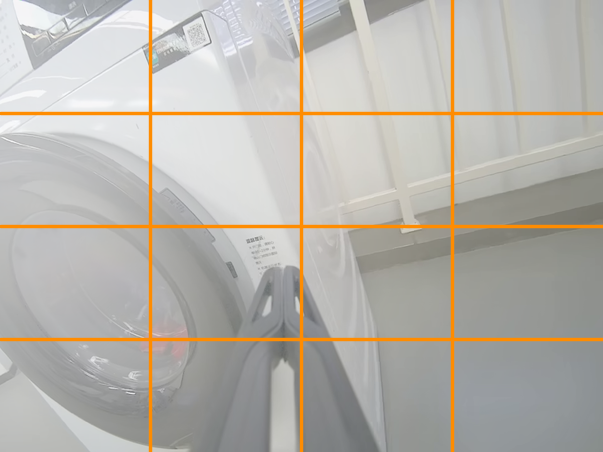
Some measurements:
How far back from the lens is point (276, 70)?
378 mm

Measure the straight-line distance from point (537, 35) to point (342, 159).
668 mm

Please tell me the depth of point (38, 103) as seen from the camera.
294 mm

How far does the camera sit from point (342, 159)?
1085 mm

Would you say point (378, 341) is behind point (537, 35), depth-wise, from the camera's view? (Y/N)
N

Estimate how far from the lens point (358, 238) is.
1182 mm

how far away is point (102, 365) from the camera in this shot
465 mm

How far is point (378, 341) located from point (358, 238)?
466 mm

